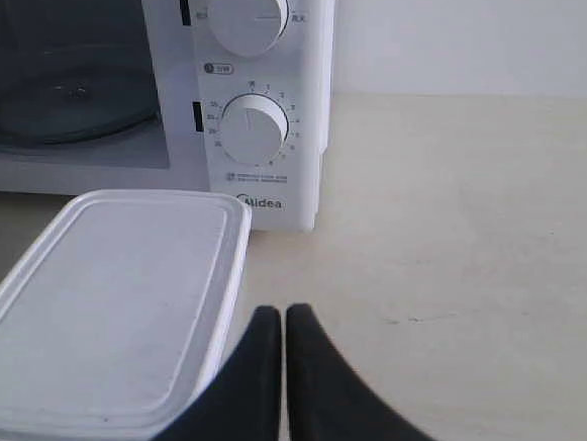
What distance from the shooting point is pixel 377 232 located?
42.5 centimetres

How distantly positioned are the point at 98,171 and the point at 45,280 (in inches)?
6.25

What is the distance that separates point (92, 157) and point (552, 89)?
0.546 meters

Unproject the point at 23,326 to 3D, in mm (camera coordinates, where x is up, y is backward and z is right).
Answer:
(-53, -253, -136)

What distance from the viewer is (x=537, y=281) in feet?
1.241

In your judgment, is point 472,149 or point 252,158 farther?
point 472,149

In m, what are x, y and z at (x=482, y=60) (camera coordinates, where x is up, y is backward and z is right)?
(0.197, -0.616, 0.232)

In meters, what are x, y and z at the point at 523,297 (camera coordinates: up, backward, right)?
(-0.055, -0.365, 0.165)

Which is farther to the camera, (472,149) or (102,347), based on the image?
(472,149)

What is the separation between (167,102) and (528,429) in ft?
0.968

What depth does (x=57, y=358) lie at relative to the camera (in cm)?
23.8

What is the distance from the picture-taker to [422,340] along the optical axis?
33.3cm

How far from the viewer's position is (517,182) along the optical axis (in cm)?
48.5

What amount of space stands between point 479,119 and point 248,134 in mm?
374

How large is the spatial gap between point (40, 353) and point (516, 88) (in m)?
0.607

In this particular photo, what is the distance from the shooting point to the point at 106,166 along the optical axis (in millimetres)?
413

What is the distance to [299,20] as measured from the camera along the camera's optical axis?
29.4cm

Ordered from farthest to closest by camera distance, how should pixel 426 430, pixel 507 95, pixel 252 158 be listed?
pixel 507 95, pixel 252 158, pixel 426 430

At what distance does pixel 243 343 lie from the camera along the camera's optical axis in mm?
97

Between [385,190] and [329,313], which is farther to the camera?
[385,190]

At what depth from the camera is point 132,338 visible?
9.78 inches

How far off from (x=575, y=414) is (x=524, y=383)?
0.029m

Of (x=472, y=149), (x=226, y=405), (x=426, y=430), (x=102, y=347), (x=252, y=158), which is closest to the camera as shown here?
(x=226, y=405)
